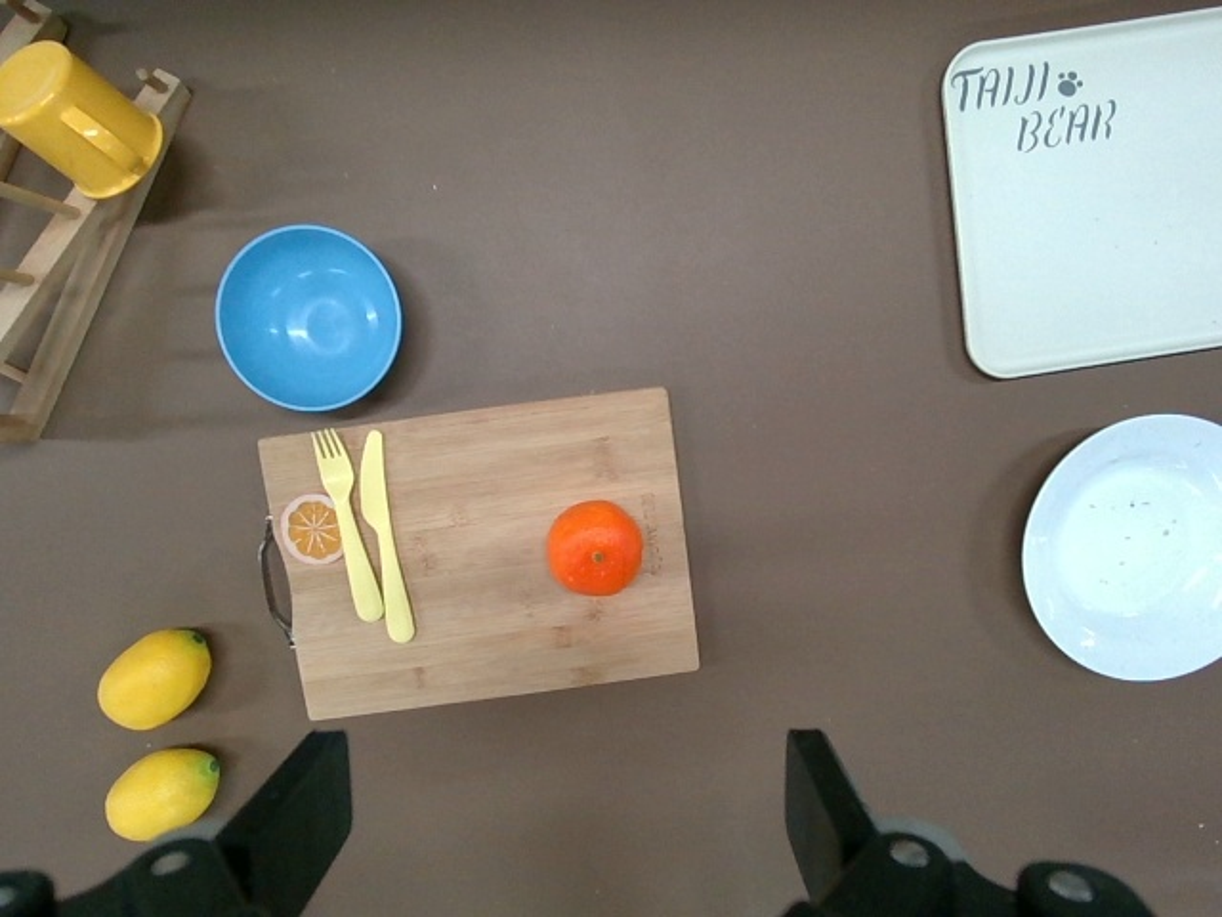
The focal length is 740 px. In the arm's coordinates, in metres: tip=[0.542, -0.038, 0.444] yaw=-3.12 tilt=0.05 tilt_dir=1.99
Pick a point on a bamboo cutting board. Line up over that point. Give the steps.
Bamboo cutting board: pixel (482, 482)
Going straight down, the gripper lands at: (593, 469)
Gap right in the image ≈ -0.090 m
Gap up in the image ≈ -0.008 m
Image right, in the arm's axes = (cos(yaw), sin(yaw)) = (cos(-3.12), sin(-3.12)) = (-1.000, -0.022)
Image up, in the arm's axes = (-sin(yaw), cos(yaw)) = (0.022, -1.000)
Move = gap right · image right + gap up · image up = -0.090 · (-1.000, -0.022) + (-0.008) · (0.022, -1.000) = (0.090, 0.010) m
New position = tip + move = (0.542, -0.038) + (0.090, 0.010) = (0.632, -0.028) m
Distance to move = √(0.090² + 0.010²) = 0.091 m
Lined up before moving (within 0.02 m)? 0.091 ≥ 0.02, so no
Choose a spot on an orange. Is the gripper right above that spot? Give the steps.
Orange: pixel (596, 545)
Going straight down, the gripper lands at: (593, 469)
Gap right in the image ≈ 0.001 m
Gap up in the image ≈ -0.048 m
Image right, in the arm's axes = (cos(yaw), sin(yaw)) = (cos(-3.12), sin(-3.12)) = (-1.000, -0.022)
Image up, in the arm's axes = (-sin(yaw), cos(yaw)) = (0.022, -1.000)
Move = gap right · image right + gap up · image up = 0.001 · (-1.000, -0.022) + (-0.048) · (0.022, -1.000) = (-0.002, 0.048) m
New position = tip + move = (0.542, -0.038) + (-0.002, 0.048) = (0.540, 0.010) m
Distance to move = √((-0.002)² + 0.048²) = 0.048 m
Lined up (within 0.02 m)? 0.048 ≥ 0.02, so no
